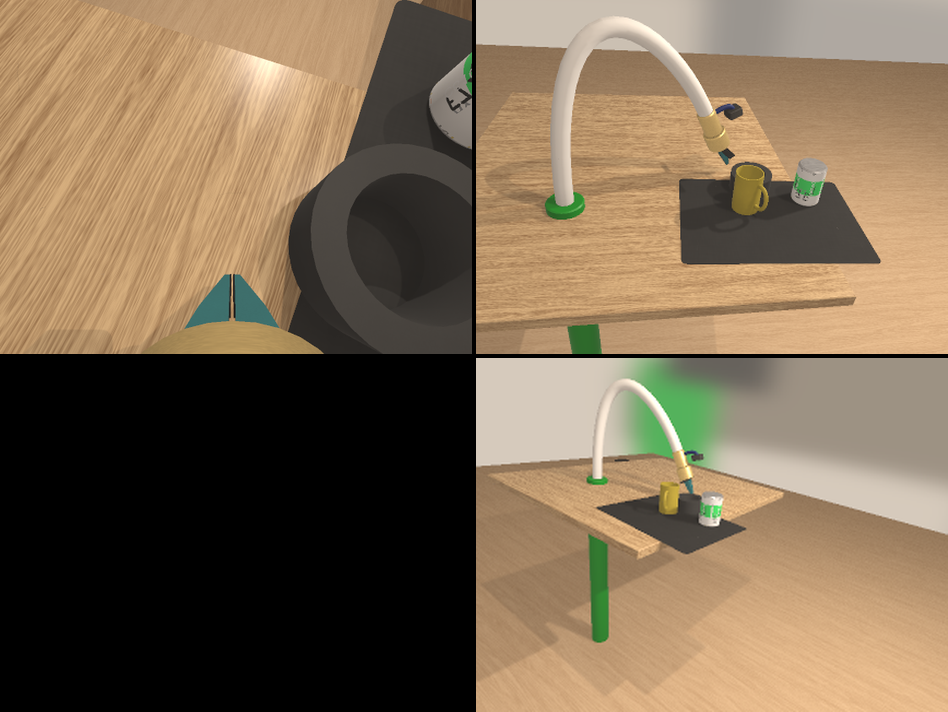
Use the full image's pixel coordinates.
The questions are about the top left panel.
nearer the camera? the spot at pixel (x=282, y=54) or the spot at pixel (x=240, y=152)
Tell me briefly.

That would be the spot at pixel (x=240, y=152).

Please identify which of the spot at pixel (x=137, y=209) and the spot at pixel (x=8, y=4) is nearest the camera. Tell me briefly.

the spot at pixel (x=137, y=209)

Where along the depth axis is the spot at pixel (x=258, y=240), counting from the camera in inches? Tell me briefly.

The spot at pixel (x=258, y=240) sits about 6.7in away.

